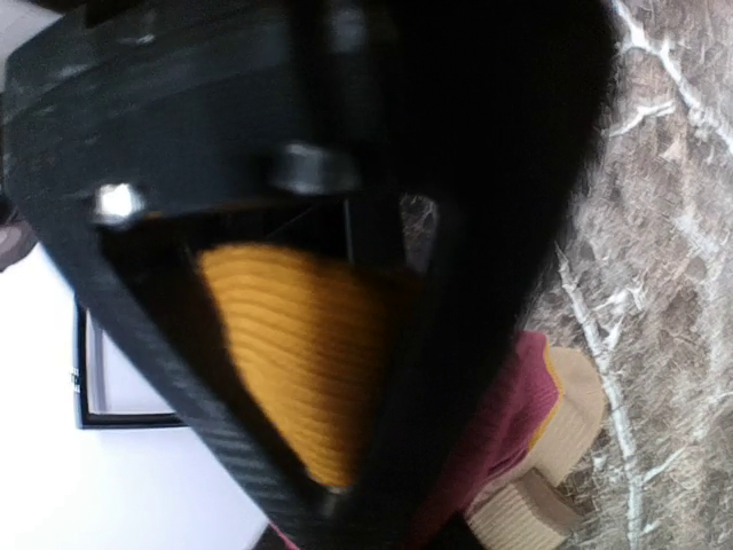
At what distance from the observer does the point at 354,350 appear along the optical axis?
4.5cm

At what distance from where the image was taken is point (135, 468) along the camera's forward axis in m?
0.46

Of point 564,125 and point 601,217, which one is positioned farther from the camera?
point 601,217

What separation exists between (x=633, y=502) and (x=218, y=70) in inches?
13.25

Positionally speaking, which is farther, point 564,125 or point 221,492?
point 221,492

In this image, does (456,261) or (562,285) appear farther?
(562,285)

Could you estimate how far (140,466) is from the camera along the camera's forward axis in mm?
463

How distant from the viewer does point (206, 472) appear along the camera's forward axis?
524 mm

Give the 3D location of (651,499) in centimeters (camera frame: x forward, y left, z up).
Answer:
(19.8, -21.4, -16.2)

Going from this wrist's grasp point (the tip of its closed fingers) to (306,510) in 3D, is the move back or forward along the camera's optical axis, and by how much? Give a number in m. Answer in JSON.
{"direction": "back", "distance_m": 0.041}

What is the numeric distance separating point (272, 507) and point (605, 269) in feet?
0.94

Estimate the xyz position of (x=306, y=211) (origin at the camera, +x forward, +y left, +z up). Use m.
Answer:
(0.484, 0.063, 0.081)

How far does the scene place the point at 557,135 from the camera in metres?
0.03

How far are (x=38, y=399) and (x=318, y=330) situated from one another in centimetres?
57.0

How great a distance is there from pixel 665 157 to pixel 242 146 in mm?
307

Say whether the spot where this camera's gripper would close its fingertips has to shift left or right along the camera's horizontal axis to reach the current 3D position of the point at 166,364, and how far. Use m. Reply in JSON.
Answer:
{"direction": "left", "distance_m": 0.026}

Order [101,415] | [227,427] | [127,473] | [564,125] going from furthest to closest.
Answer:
1. [127,473]
2. [101,415]
3. [227,427]
4. [564,125]

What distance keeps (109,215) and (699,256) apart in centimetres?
30.5

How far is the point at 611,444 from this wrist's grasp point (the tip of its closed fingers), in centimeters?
24.4

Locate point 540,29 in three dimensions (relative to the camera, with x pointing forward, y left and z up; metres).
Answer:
(0.024, -0.014, 0.020)

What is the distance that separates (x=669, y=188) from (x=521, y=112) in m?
0.28

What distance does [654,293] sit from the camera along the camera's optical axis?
0.728ft

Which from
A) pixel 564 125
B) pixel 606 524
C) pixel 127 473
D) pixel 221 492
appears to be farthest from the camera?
pixel 221 492

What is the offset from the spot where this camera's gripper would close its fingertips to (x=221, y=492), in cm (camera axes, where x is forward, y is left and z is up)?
(43.9, 21.6, -28.5)

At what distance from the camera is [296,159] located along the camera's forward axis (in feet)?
0.10

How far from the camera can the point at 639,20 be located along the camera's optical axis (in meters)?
0.22

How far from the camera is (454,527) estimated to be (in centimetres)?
6.0
